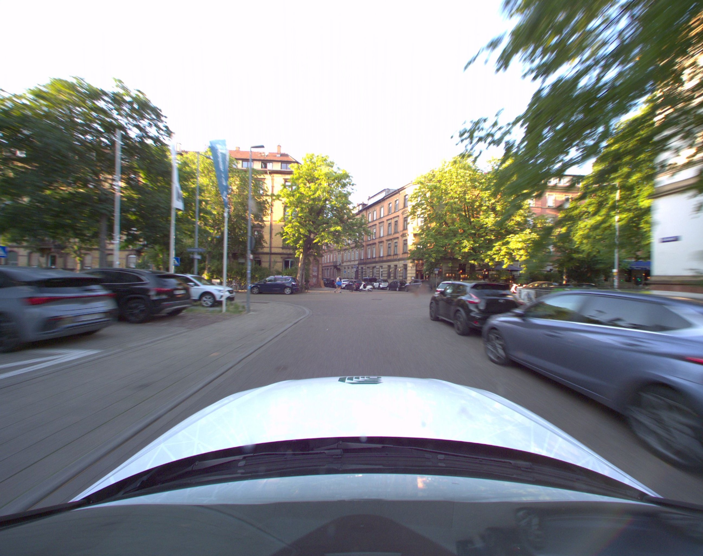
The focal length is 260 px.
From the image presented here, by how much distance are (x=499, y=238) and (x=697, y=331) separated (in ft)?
93.8

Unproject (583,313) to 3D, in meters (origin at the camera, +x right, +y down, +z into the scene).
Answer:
(2.81, 0.45, 3.25)

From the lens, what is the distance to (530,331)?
155 inches

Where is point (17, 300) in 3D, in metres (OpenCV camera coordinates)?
(-6.20, 0.44, 4.81)

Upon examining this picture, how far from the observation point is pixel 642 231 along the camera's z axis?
5.15m

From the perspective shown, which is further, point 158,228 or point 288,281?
point 288,281

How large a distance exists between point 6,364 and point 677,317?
967cm

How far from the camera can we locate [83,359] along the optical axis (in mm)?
4687

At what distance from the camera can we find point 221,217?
10485 mm

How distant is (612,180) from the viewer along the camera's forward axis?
4.36 metres

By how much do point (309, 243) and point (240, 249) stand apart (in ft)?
29.1

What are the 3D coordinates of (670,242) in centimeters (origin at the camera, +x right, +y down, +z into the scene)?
(1229, -131, 1028)

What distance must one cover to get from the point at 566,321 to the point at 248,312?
10210mm

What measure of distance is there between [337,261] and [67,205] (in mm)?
52100

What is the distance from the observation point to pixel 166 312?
26.4ft

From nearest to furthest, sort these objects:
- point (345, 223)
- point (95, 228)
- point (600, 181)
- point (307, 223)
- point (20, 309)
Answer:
1. point (600, 181)
2. point (20, 309)
3. point (95, 228)
4. point (307, 223)
5. point (345, 223)

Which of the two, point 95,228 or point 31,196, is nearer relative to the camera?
point 31,196

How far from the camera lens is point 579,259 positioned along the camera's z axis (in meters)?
27.9

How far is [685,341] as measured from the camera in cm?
223

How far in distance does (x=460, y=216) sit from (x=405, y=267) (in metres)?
14.2

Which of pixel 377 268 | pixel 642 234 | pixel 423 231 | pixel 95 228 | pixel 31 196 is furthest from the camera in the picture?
pixel 377 268

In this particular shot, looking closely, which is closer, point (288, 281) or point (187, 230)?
point (187, 230)

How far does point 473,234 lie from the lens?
3185 centimetres
